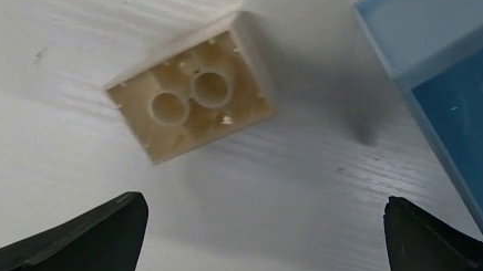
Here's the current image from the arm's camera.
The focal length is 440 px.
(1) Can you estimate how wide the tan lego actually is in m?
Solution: 0.032 meters
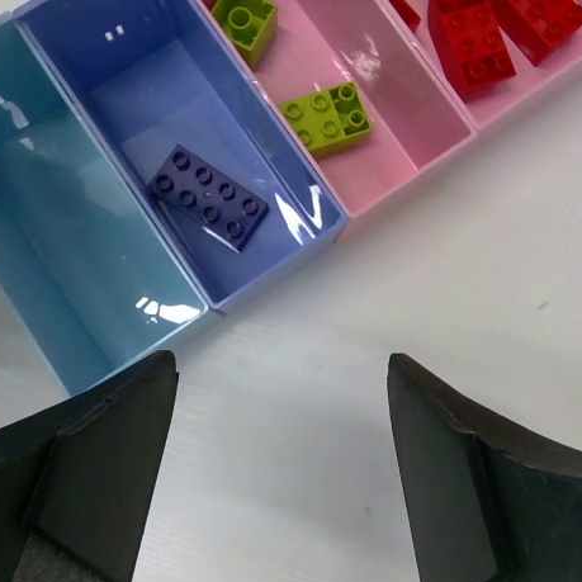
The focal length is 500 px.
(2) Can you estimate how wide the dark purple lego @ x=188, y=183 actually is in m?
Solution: 0.032 meters
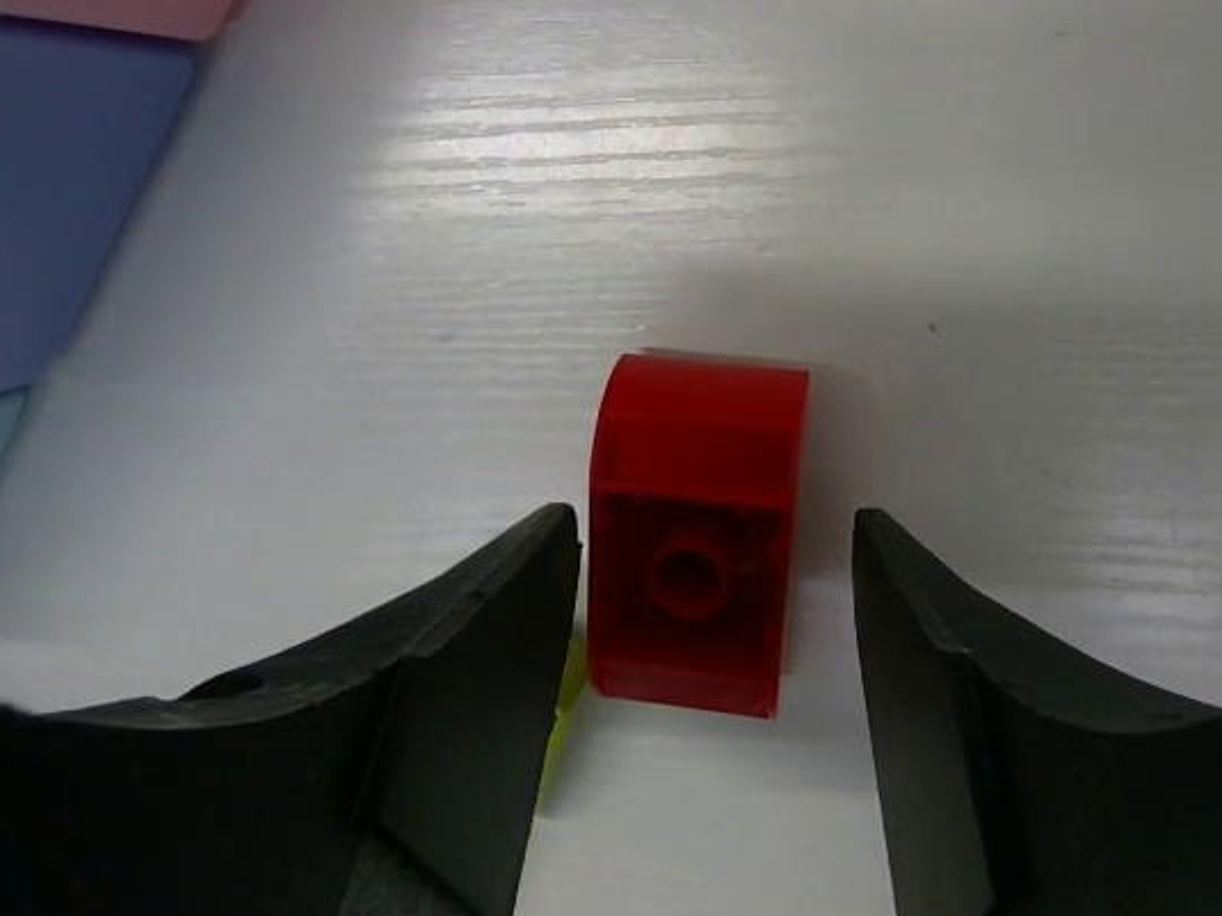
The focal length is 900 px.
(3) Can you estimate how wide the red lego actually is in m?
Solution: 0.031 meters
